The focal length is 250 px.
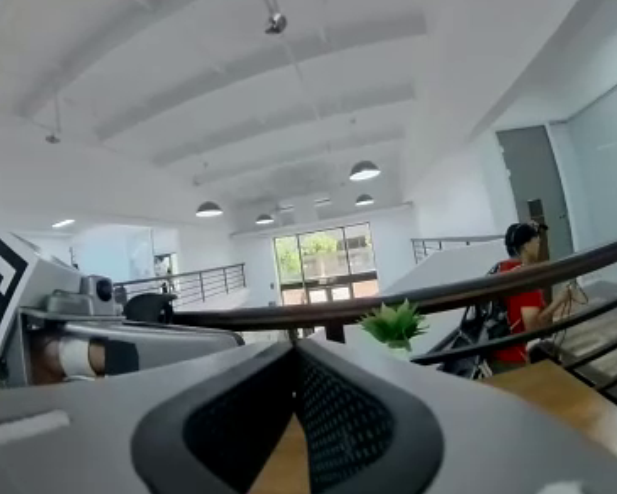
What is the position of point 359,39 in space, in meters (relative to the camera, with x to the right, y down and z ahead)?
(0.698, -2.703, 2.715)

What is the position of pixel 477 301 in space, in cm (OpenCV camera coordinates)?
(55.2, 19.0, 75.9)

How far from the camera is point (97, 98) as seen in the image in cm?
283.4

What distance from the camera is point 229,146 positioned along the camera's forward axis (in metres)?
4.977

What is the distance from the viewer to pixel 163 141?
4495 mm

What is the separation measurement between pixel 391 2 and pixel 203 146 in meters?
4.226

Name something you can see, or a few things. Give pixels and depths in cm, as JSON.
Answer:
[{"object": "plant", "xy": [394, 322], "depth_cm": 64.1}]

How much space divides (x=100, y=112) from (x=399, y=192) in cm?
644.4

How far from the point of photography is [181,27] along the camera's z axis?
215.3 cm

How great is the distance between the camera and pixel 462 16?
1732 mm

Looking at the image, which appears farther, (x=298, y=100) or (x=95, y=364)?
(x=298, y=100)

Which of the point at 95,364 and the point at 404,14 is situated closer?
the point at 95,364

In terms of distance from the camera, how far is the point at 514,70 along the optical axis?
1.409 metres

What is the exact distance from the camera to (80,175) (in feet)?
12.801

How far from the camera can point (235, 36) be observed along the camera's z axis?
249.0cm

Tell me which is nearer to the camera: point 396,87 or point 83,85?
point 83,85

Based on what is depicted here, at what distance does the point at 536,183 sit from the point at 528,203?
1.603 metres

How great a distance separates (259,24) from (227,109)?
181.4 cm
